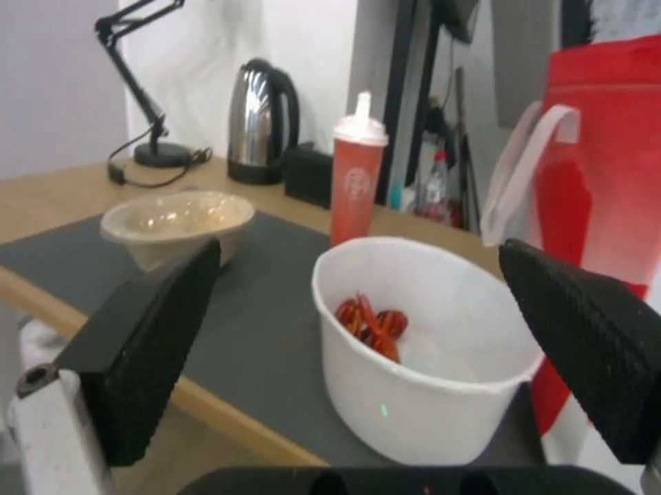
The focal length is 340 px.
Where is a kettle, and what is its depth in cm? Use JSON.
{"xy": [255, 150], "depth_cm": 88.1}
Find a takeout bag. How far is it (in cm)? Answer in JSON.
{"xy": [582, 152], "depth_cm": 28.6}
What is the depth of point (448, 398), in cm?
25.1
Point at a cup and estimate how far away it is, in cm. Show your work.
Pixel: (361, 138)
Opposite edges: (332, 168), (379, 170)
Apparent span = √((379 - 332)² + (170 - 168)²) = 47 px
Actual span ≈ 7.2 cm
Distance from the camera = focal length × actual span / apparent span = 340 × 7.2 / 47 = 52.1 cm
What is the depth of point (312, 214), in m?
0.79
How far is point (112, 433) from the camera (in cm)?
6.7
